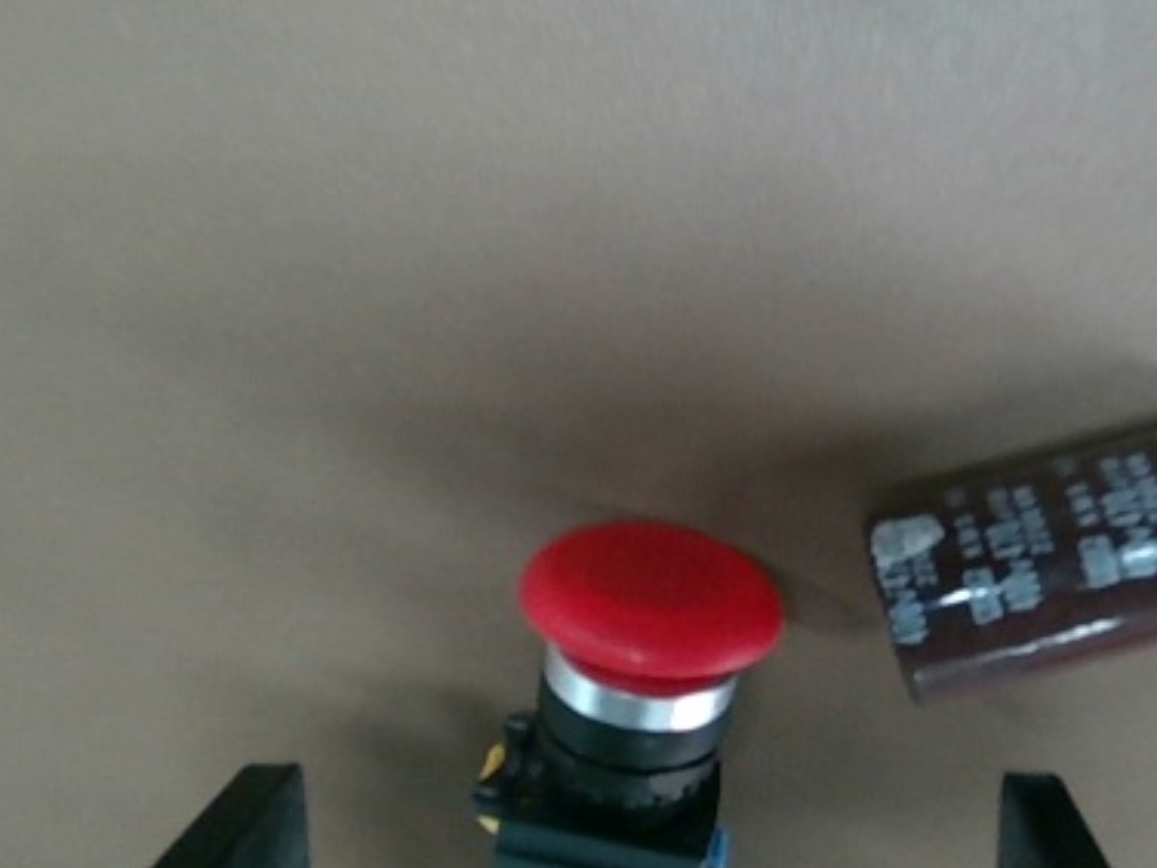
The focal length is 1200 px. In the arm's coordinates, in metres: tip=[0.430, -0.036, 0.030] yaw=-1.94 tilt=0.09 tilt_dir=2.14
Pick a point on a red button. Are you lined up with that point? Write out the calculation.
Red button: pixel (650, 604)
Going straight down, the gripper lands at: (669, 780)
Gap right in the image ≈ -0.002 m
Gap up in the image ≈ 0.026 m
Image right, in the arm's axes = (cos(yaw), sin(yaw)) = (cos(-1.94), sin(-1.94)) = (-0.361, -0.933)
Image up, in the arm's axes = (-sin(yaw), cos(yaw)) = (0.933, -0.361)
Move = gap right * image right + gap up * image up = -0.002 * (-0.361, -0.933) + 0.026 * (0.933, -0.361) = (0.025, -0.008) m
New position = tip + move = (0.430, -0.036) + (0.025, -0.008) = (0.455, -0.044) m
Length of the move = sqrt(0.025^2 + (-0.008)^2) = 0.026 m
Lined up (within 0.02 m)? 0.026 >= 0.02, so no
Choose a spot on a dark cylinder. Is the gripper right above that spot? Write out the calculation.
Dark cylinder: pixel (1081, 549)
Going straight down, the gripper lands at: (669, 780)
Gap right in the image ≈ 0.058 m
Gap up in the image ≈ 0.034 m
Image right, in the arm's axes = (cos(yaw), sin(yaw)) = (cos(-1.94), sin(-1.94)) = (-0.361, -0.933)
Image up, in the arm's axes = (-sin(yaw), cos(yaw)) = (0.933, -0.361)
Move = gap right * image right + gap up * image up = 0.058 * (-0.361, -0.933) + 0.034 * (0.933, -0.361) = (0.011, -0.066) m
New position = tip + move = (0.430, -0.036) + (0.011, -0.066) = (0.441, -0.102) m
Length of the move = sqrt(0.011^2 + (-0.066)^2) = 0.067 m
Lined up (within 0.02 m)? 0.067 >= 0.02, so no
